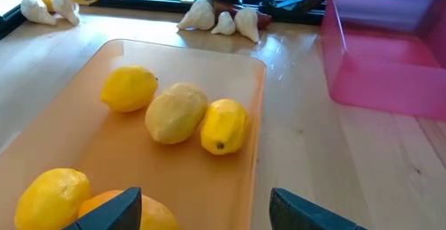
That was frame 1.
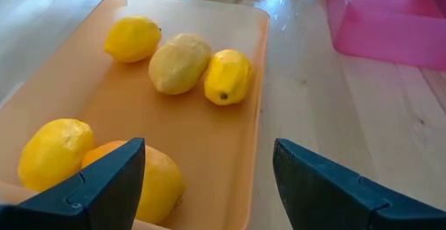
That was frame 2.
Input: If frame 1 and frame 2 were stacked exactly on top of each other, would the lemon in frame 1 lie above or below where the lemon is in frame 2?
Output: Below
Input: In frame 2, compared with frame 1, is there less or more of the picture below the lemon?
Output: More
